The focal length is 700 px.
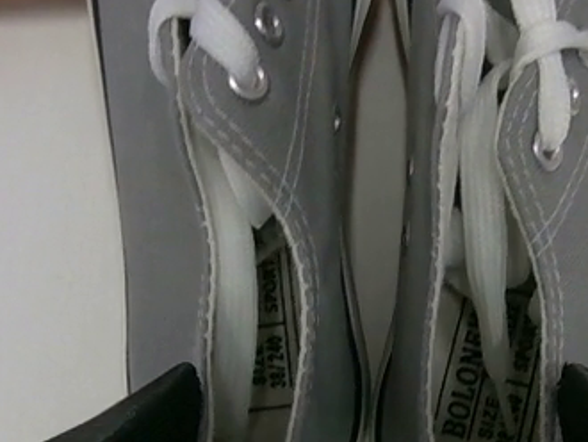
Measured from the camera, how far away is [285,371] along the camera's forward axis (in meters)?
0.172

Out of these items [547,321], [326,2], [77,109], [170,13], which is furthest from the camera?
[77,109]

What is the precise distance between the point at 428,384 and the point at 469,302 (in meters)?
0.034

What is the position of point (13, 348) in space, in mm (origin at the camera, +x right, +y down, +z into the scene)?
(-89, 41, 233)

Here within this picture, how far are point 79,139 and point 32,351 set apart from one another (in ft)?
0.247

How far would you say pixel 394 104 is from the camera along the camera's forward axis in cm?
24.3

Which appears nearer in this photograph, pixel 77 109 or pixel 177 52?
pixel 177 52

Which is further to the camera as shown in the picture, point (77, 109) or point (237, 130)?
point (77, 109)

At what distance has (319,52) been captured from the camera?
18.1 cm

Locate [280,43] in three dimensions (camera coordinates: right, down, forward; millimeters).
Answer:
(-3, -41, 170)

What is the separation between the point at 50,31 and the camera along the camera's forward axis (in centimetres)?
28.0

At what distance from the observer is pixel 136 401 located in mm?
128

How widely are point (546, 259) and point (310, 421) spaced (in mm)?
65

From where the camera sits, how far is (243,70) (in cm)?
15.8

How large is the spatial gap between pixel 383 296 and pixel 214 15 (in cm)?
10.0

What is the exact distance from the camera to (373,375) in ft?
0.679

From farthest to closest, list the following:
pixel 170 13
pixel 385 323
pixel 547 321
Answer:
1. pixel 385 323
2. pixel 170 13
3. pixel 547 321

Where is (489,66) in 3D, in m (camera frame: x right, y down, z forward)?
(0.044, -0.035, 0.158)

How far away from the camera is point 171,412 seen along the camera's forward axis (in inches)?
5.30

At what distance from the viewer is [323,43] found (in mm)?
183

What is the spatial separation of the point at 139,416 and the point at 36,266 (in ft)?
0.452

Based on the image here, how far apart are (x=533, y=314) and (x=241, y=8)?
9.5 centimetres

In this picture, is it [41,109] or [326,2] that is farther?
[41,109]
